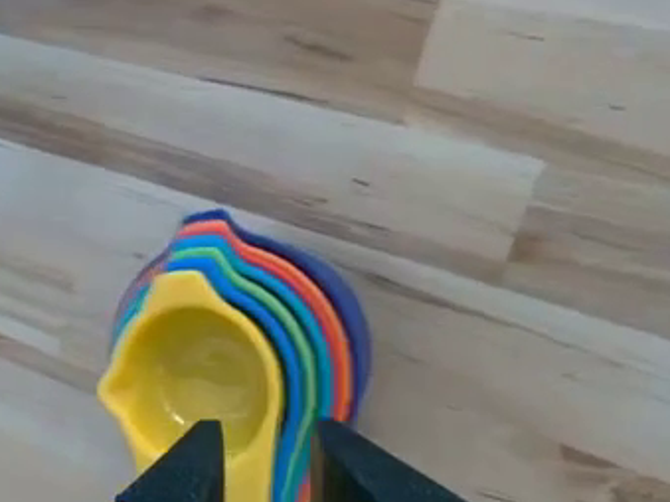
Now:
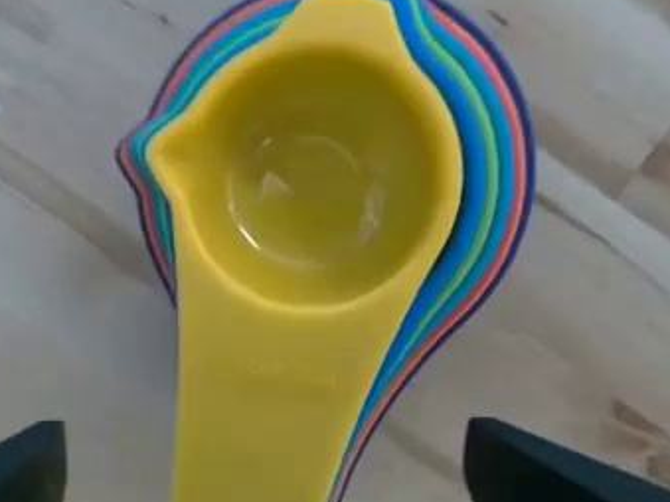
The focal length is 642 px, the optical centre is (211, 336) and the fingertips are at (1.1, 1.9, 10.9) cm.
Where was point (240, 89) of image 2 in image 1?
[141, 339]
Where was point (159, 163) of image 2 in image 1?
[107, 398]
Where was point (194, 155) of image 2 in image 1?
[135, 381]
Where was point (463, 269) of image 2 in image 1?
[306, 417]
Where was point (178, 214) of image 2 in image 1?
[125, 426]
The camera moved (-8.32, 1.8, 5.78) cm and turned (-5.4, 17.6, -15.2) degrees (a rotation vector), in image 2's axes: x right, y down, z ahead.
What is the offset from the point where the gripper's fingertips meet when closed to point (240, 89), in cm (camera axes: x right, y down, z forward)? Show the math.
In image 1: (141, 339)
Lens distortion: small
With the camera's turn undone = (141, 339) rotated by (5.4, -17.6, 15.2) degrees = (-61, 228)
Disparity in x = -61 - 240 = -301 px
Pixels from centre = -61 - 211 = -272 px
Depth = (focal length × move right - pixels from centre × move ahead) / disparity = (642 × (-8.32) - (-272) × 5.78) / (-301) = (-5341.44 - (-1572.16)) / (-301) = -3769.28 / (-301) = 12.5 cm
Right of the camera = (x - centre x) × depth / focal length = (240 - 211) × 12.5 / 642 = 0.6 cm
Down from the camera = (y - centre y) × depth / focal length = (89 - 336) × 12.5 / 642 = -4.8 cm
Offset = (right, down, depth) - fingertips = (0.6, -4.8, 12.5) - (1.1, 1.9, 10.9) = (-0.5, -6.7, 1.6) cm
Would closing now pinch that exact spot? no
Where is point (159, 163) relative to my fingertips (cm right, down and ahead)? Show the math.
In image 1: (107, 398)
Lens distortion: small
With the camera's turn undone = (107, 398) rotated by (5.4, -17.6, 15.2) degrees = (-117, 280)
Disparity in x = -117 - 159 = -276 px
Pixels from centre = -117 - 211 = -328 px
Depth = (focal length × move right - pixels from centre × move ahead) / disparity = (642 × (-8.32) - (-328) × 5.78) / (-276) = (-5341.44 - (-1895.84)) / (-276) = -3445.6 / (-276) = 12.5 cm
Right of the camera = (x - centre x) × depth / focal length = (159 - 211) × 12.5 / 642 = -1.0 cm
Down from the camera = (y - centre y) × depth / focal length = (163 - 336) × 12.5 / 642 = -3.4 cm
Offset = (right, down, depth) - fingertips = (-1.0, -3.4, 12.5) - (1.1, 1.9, 10.9) = (-2.1, -5.3, 1.6) cm
Would closing now pinch that exact spot? no
